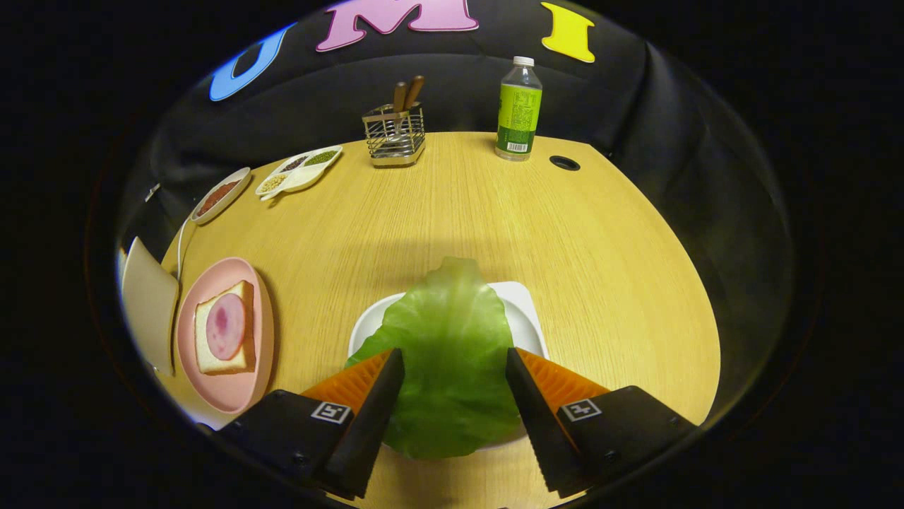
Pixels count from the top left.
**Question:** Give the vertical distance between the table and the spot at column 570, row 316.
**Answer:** Its height is 0.0 cm.

